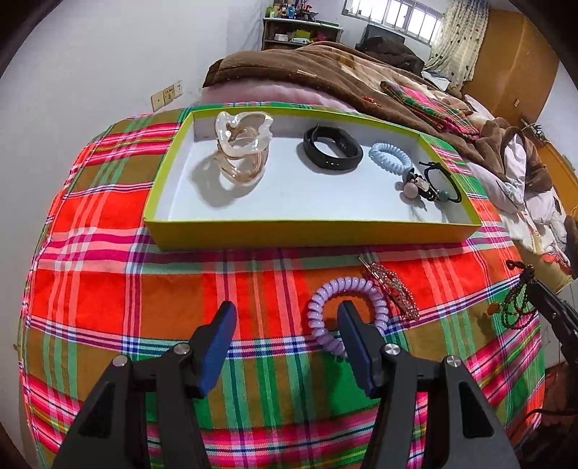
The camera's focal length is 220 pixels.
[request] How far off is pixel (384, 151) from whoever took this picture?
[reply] 23.4 centimeters
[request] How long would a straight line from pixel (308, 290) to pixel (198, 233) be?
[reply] 7.5 centimeters
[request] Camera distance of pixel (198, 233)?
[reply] 12.2 centimeters
